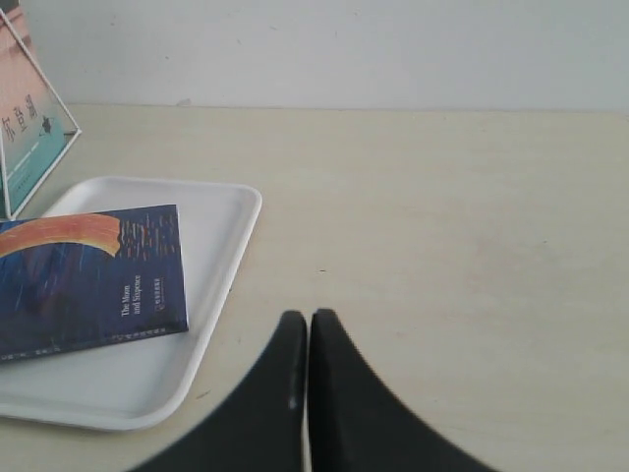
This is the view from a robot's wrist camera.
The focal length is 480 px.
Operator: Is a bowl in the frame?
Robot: no
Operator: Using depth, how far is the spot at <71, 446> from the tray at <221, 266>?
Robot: 162 mm
